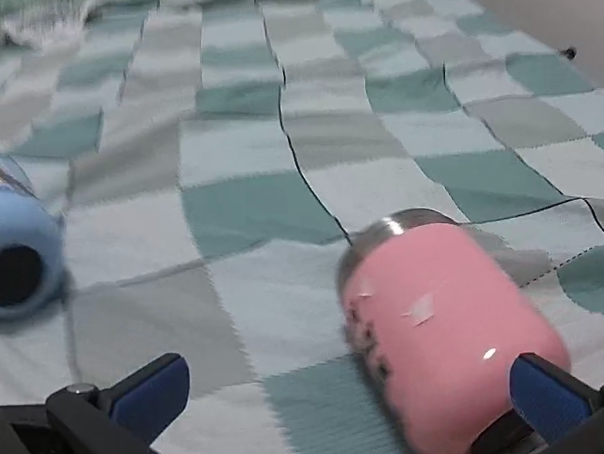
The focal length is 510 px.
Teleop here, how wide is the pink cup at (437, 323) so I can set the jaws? 3.1 inches.
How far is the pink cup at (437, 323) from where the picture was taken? 8.2 inches.
